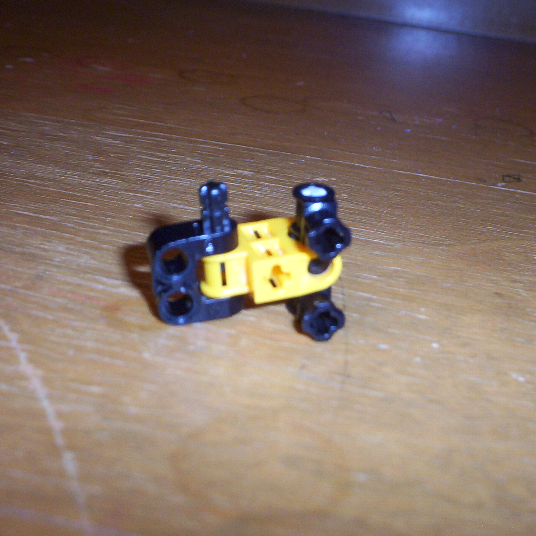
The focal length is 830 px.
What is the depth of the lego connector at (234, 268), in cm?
14.6
